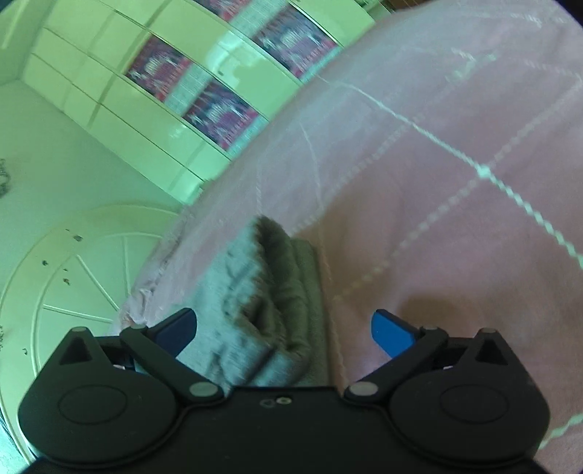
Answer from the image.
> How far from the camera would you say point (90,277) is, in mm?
1153
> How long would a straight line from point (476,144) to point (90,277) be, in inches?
61
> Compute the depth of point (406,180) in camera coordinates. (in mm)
214
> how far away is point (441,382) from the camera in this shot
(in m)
0.05
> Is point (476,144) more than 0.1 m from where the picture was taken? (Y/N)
Y
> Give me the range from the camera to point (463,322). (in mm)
114
